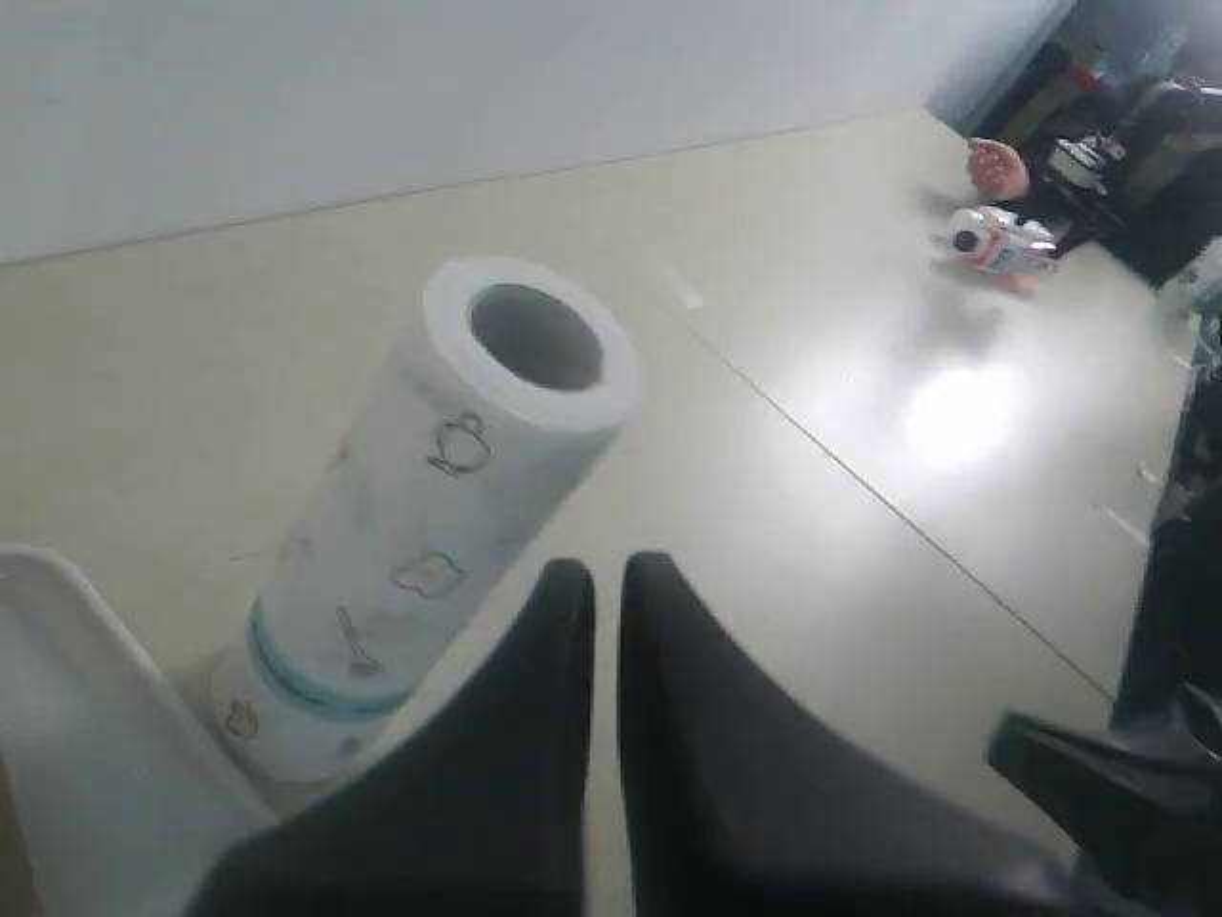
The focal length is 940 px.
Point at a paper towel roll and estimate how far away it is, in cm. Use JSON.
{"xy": [503, 392], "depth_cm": 27.5}
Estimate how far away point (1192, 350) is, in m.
1.496
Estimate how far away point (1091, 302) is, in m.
1.450
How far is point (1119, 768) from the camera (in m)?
0.374
